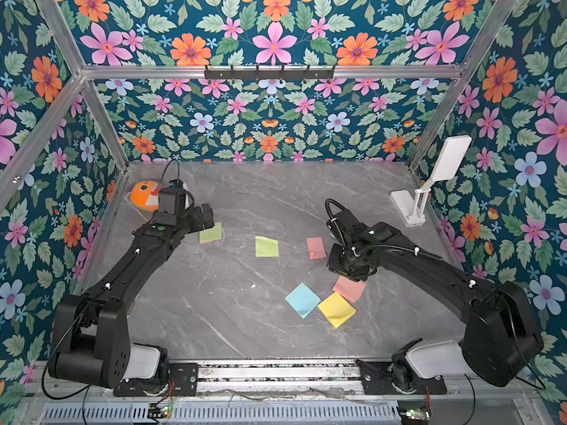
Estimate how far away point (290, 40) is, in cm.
88.9
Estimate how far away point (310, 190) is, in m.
1.15
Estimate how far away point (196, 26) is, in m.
0.85
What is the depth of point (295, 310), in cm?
86.1
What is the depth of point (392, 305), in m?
0.87
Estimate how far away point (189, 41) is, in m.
0.89
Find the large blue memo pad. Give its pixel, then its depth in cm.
(303, 299), 88.2 cm
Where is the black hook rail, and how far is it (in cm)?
(212, 72), 93.6 cm
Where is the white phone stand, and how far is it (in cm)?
(411, 212), 101.3 cm
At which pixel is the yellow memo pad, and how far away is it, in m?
(336, 310), 0.858 m
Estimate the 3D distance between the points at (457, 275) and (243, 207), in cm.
70.8
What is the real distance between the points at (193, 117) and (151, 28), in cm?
31.7
